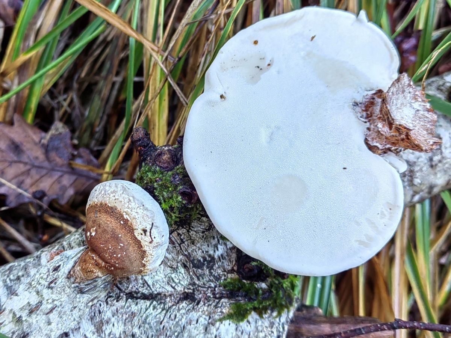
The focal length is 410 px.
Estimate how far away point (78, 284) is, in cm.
20.3
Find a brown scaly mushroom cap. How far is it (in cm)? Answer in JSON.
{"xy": [122, 232], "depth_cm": 19.3}
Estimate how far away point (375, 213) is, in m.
0.20
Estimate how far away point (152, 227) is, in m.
0.20
